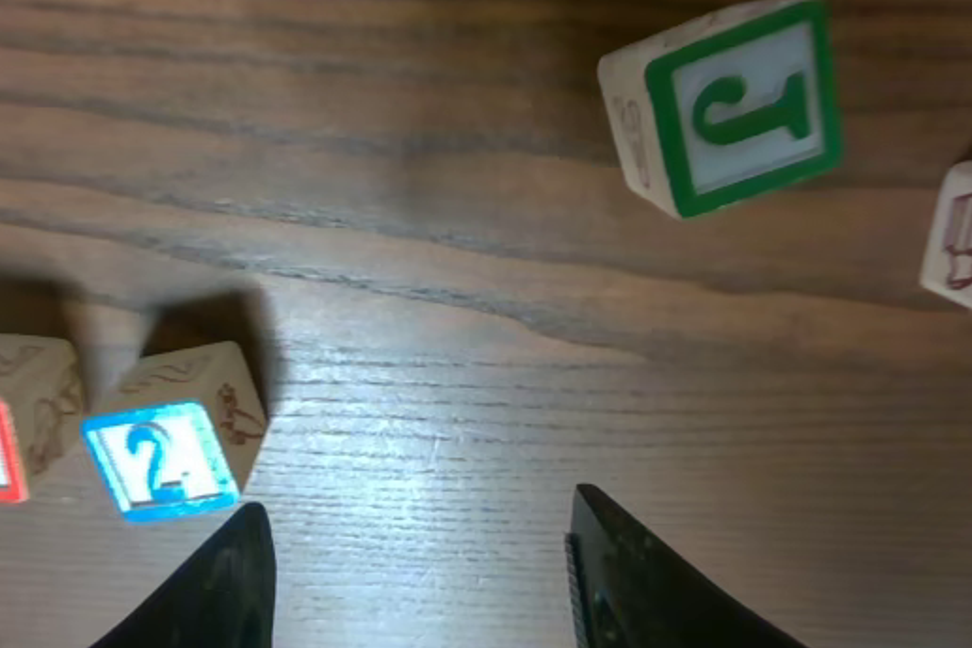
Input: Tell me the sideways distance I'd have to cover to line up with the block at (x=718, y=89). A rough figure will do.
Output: 5 centimeters right, roughly.
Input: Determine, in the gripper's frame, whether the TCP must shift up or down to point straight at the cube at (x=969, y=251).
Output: Shift up.
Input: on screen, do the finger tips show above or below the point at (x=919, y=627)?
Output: In the frame, the finger tips are above the point at (x=919, y=627).
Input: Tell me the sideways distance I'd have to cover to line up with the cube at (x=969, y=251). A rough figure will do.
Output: 12 centimeters right, roughly.
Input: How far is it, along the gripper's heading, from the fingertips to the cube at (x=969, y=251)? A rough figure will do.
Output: Roughly 6 centimeters.
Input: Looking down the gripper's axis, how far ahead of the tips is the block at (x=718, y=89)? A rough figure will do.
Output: About 4 centimeters along the axis.
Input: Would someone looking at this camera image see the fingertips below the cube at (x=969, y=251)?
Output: Yes.
